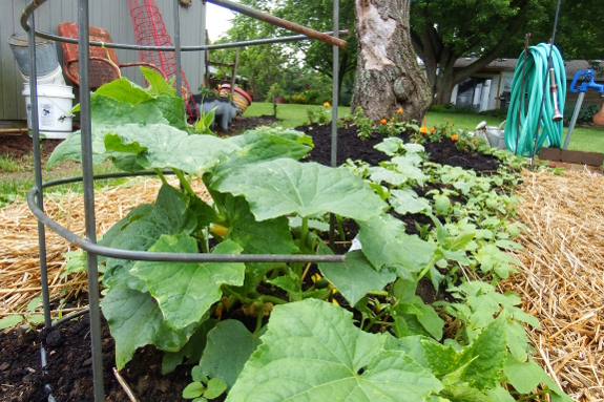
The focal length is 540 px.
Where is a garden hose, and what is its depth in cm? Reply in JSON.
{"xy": [536, 102], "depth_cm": 302.1}
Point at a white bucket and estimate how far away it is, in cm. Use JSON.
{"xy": [51, 109], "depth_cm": 322.1}
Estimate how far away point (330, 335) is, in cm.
108.0
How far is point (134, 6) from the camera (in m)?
4.16
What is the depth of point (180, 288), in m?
1.09
